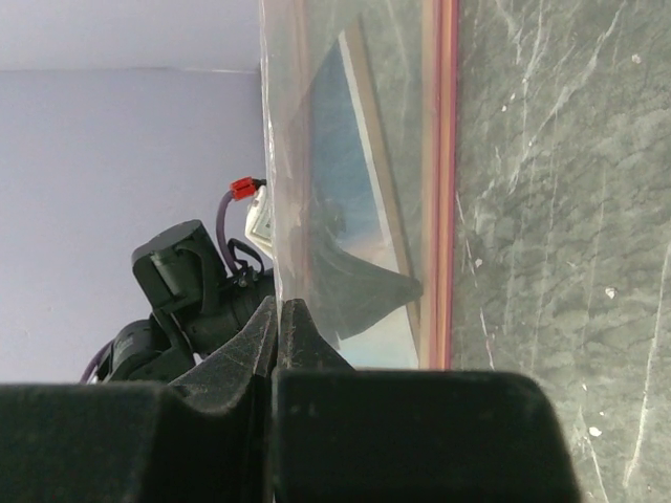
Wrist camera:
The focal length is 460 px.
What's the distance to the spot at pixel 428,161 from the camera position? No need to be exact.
Approximately 17 inches.
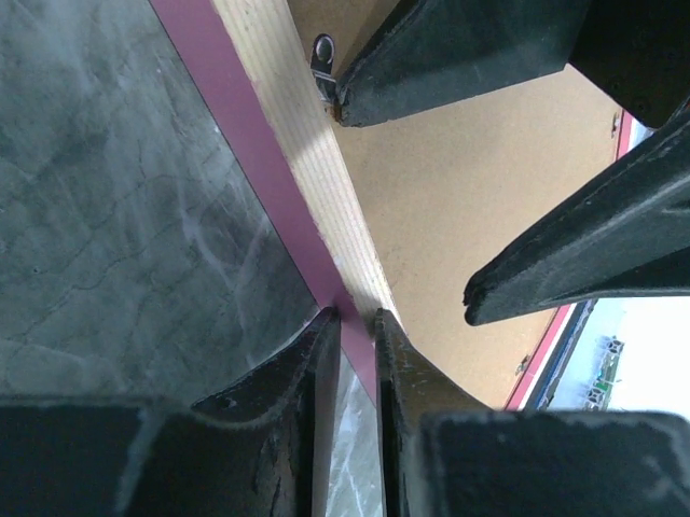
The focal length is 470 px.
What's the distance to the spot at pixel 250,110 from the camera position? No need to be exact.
Approximately 4 inches.
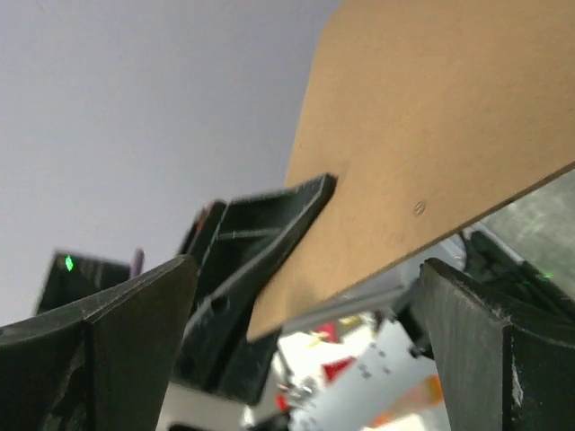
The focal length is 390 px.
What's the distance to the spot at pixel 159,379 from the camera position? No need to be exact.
Approximately 5 inches.
